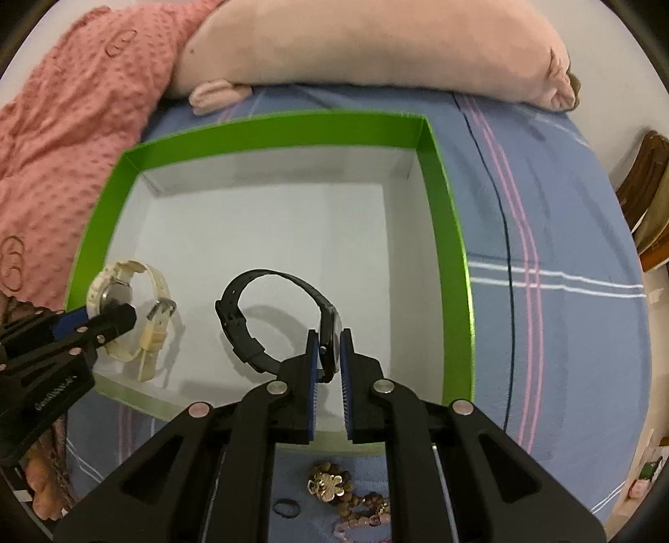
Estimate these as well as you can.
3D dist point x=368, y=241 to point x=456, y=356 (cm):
11.4
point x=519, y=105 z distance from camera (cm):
27.9
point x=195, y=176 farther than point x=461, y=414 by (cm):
15.1
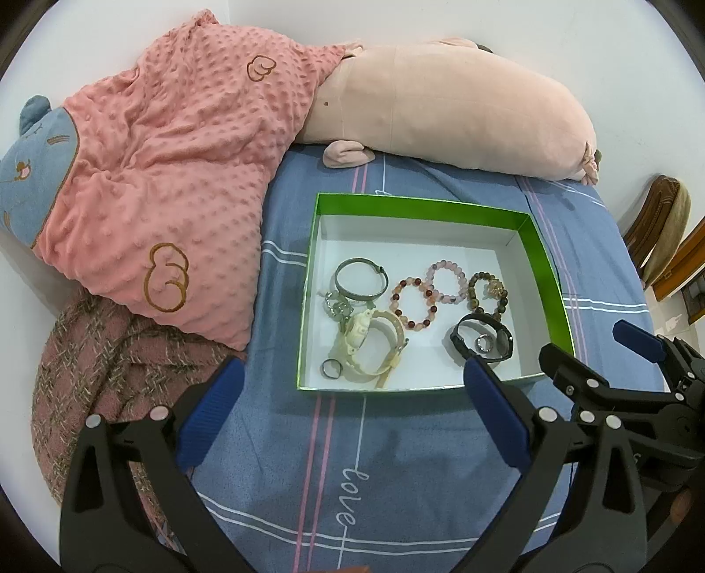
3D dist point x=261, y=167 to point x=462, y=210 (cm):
27.7
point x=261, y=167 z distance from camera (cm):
34.5
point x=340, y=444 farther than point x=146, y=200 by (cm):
5.0
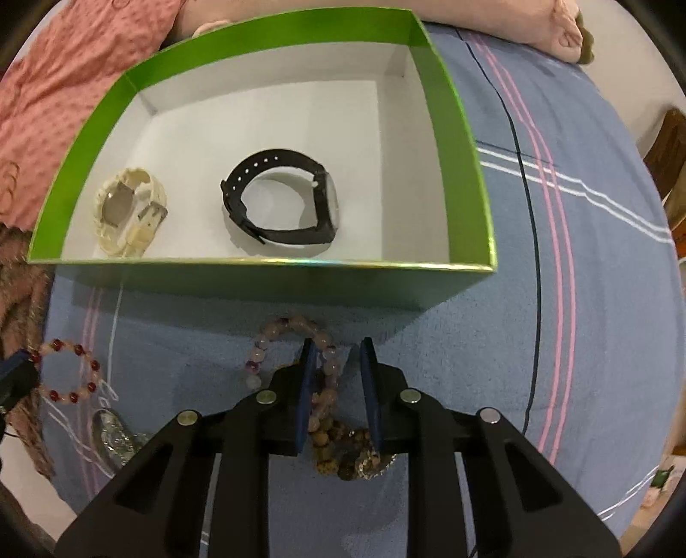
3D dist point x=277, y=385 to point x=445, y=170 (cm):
11.1
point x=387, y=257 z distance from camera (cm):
14.1
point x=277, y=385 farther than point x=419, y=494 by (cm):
4.3
